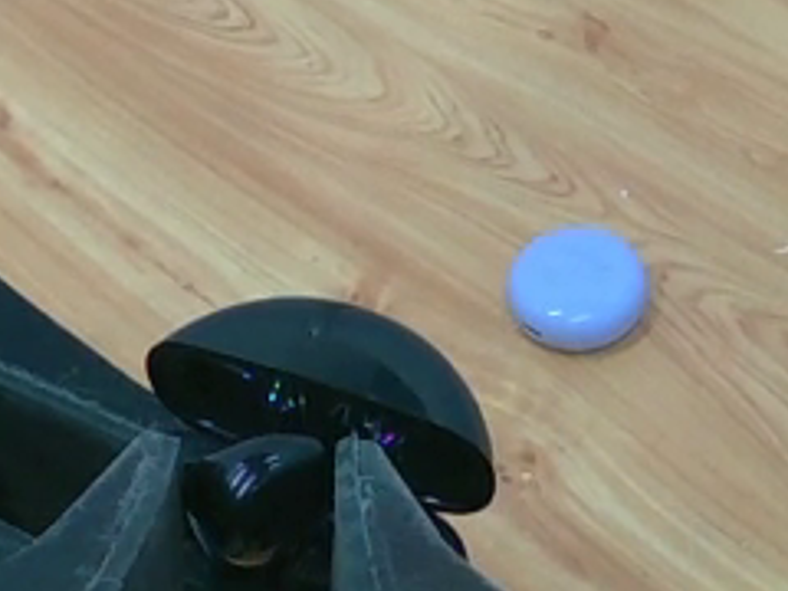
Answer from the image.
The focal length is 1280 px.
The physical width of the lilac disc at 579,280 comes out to 0.05 m.
